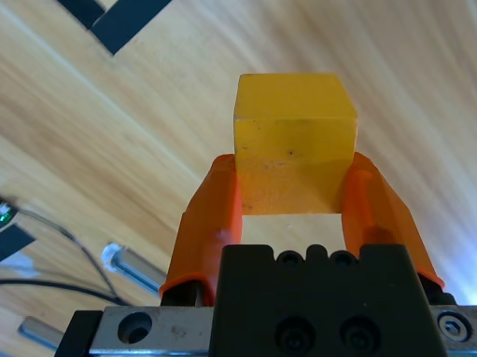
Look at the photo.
Suppose someone insists the hex bolt at [453, 327] is not closer to the camera than the yellow cube at [295, 120]. Are they right or wrong?
Answer: wrong
Were both items moved onto the same ray from the camera without changing their distances, which would be the occluded one, the yellow cube at [295, 120] or the hex bolt at [453, 327]?
Answer: the yellow cube
Would lifting the hex bolt at [453, 327] straight up in the picture leave it on the left side of the image?
Answer: no
If this image were split down the middle into two tiles, which tile would hold the hex bolt at [453, 327], left or right?
Answer: right
